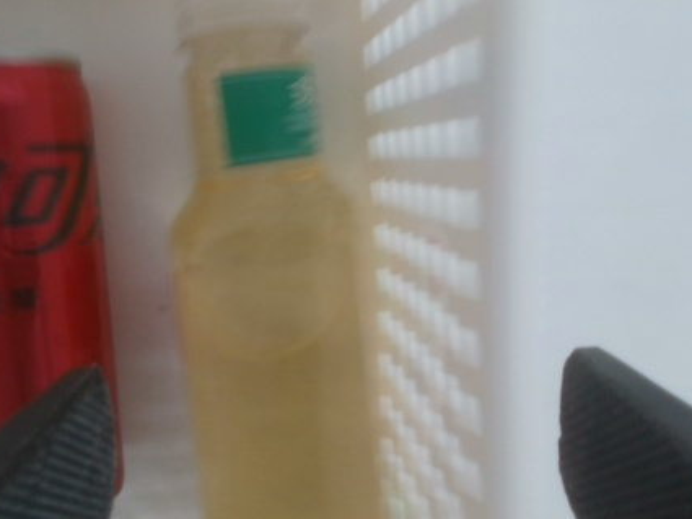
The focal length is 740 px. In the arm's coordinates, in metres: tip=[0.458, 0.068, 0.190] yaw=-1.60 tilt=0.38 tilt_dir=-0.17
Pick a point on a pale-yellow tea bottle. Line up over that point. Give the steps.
Pale-yellow tea bottle: pixel (269, 292)
Spot straight below the gripper: (321, 328)
Gap right in the picture: about -0.014 m
Gap up in the picture: about 0.012 m
Picture right, in the arm's axes = (cos(yaw), sin(yaw)) = (cos(-1.60), sin(-1.60)) = (-0.029, -1.000)
Picture up, in the arm's axes = (-sin(yaw), cos(yaw)) = (1.000, -0.029)
Move = gap right * picture right + gap up * picture up = -0.014 * (-0.029, -1.000) + 0.012 * (1.000, -0.029) = (0.012, 0.014) m
New position = tip + move = (0.458, 0.068) + (0.012, 0.014) = (0.470, 0.082) m
Length of the move = sqrt(0.012^2 + 0.014^2) = 0.018 m
Already lined up (within 0.02 m)? 0.018 < 0.02, so yes
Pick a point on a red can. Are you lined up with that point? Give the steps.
Red can: pixel (2, 243)
Spot straight below the gripper: (321, 328)
Gap right in the picture: about -0.086 m
Gap up in the picture: about 0.029 m
Picture right, in the arm's axes = (cos(yaw), sin(yaw)) = (cos(-1.60), sin(-1.60)) = (-0.029, -1.000)
Picture up, in the arm's axes = (-sin(yaw), cos(yaw)) = (1.000, -0.029)
Move = gap right * picture right + gap up * picture up = -0.086 * (-0.029, -1.000) + 0.029 * (1.000, -0.029) = (0.031, 0.085) m
New position = tip + move = (0.458, 0.068) + (0.031, 0.085) = (0.489, 0.153) m
Length of the move = sqrt(0.031^2 + 0.085^2) = 0.090 m
Lined up (within 0.02 m)? 0.090 >= 0.02, so no
